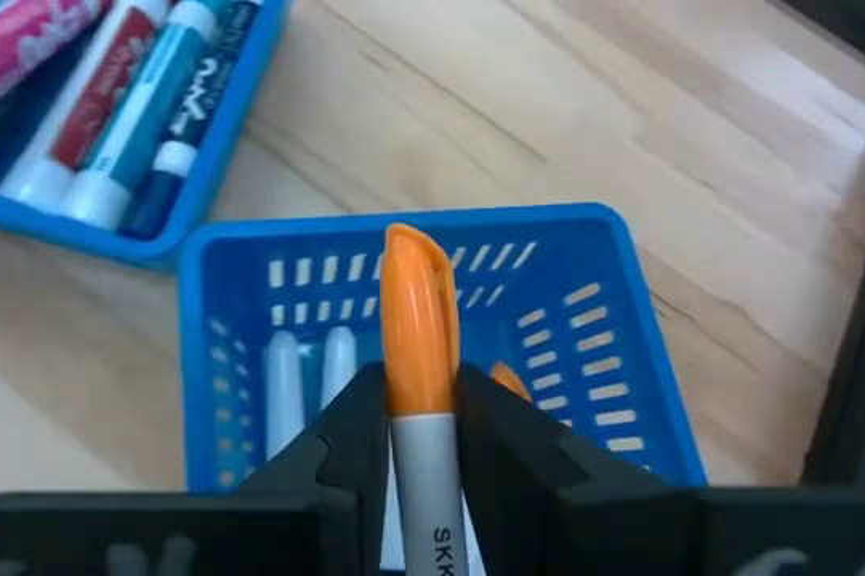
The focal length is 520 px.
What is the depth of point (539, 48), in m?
0.230
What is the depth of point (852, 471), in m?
0.171
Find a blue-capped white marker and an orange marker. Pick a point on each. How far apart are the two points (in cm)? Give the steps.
Blue-capped white marker: pixel (98, 199), depth ~ 15.3 cm
Orange marker: pixel (418, 290), depth ~ 10.3 cm
Gap across the image ~ 9.4 cm
Depth gap = 15.3 - 10.3 = 5.0 cm
Distance = sqrt(gap across the image**2 + depth gap**2) = sqrt(9.4**2 + 5.0**2) = 10.6 cm
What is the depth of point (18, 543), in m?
0.036
